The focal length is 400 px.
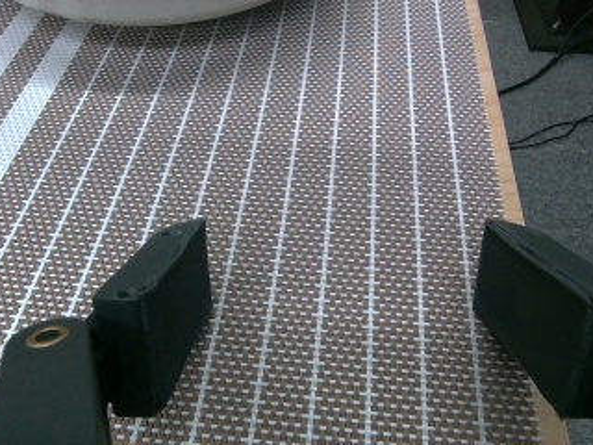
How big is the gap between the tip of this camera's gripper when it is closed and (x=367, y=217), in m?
0.012

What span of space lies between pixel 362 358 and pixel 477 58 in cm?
12.2

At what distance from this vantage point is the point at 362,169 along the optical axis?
0.411ft

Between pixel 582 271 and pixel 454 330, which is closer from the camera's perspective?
pixel 582 271

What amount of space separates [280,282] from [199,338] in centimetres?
2.5

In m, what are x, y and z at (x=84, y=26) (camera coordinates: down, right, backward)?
(-0.079, -0.086, -0.165)

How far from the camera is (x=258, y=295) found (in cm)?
10.6

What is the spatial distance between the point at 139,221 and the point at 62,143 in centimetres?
4.3

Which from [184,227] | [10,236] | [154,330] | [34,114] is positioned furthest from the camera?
[34,114]

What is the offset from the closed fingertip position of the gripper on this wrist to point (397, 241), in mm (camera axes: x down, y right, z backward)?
(-1, 16, 0)

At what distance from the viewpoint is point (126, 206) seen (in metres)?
0.121

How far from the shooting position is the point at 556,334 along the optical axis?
0.065 metres

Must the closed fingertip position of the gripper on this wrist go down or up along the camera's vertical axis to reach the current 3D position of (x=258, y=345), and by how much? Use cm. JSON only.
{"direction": "down", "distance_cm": 2.4}

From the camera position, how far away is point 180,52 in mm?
155

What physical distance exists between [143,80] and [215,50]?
29mm

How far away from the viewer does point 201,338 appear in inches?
3.97

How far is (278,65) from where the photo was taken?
15.0 centimetres

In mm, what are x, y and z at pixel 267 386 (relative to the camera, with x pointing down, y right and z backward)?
(38, -7, -95)

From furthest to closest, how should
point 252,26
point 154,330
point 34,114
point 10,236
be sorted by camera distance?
point 252,26
point 34,114
point 10,236
point 154,330

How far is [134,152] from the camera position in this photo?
131mm

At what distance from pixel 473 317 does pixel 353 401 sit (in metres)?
0.037

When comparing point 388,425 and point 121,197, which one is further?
point 121,197

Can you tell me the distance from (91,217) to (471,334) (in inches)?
4.30

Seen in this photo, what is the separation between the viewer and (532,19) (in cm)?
119.5

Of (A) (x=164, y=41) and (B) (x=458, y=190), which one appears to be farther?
(A) (x=164, y=41)

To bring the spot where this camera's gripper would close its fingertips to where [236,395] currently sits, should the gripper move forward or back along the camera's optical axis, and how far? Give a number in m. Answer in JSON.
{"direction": "back", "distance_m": 0.018}

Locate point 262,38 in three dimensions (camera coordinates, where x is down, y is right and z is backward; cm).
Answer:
(-7.3, -1.3, -15.9)
